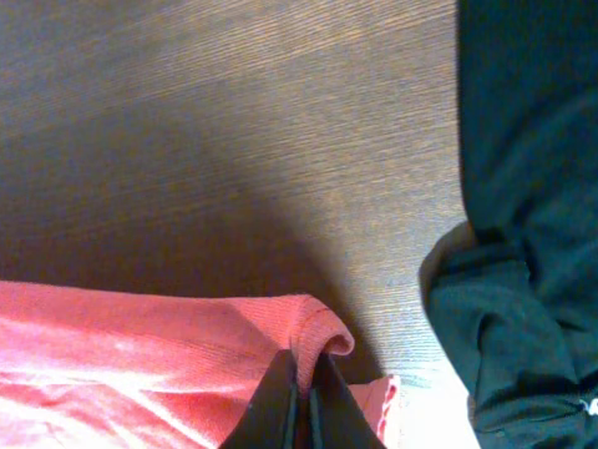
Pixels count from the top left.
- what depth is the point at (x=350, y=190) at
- 31.3 cm
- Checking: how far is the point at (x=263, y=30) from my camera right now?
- 31.1 cm
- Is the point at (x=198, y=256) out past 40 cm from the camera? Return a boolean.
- false
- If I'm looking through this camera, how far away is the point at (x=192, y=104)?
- 32.9 cm
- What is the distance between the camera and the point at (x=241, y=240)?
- 33.4 cm
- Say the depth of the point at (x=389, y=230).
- 31.1 cm
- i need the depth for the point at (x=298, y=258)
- 32.7 cm
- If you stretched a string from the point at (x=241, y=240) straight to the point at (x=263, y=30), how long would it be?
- 16.6 cm
